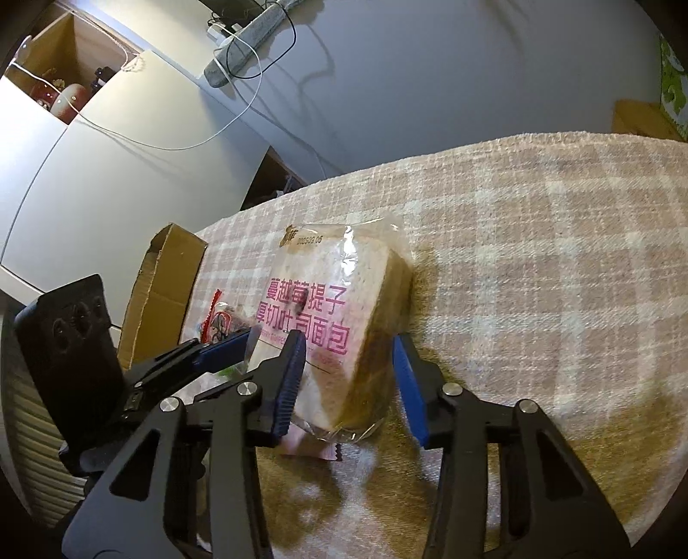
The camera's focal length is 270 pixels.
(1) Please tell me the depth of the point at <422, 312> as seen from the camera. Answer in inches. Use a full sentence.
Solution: The point at <422, 312> is at a depth of 5.4 inches.
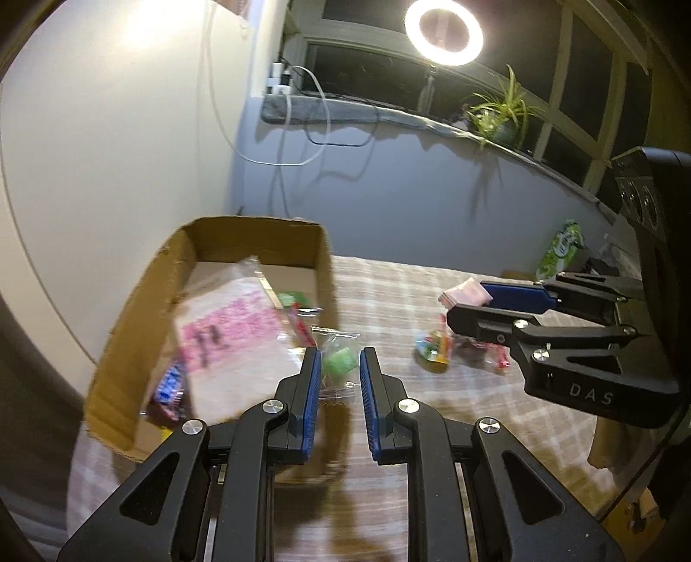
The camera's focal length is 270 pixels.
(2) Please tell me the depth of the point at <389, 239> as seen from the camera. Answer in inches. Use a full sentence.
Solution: The point at <389, 239> is at a depth of 32.0 inches.
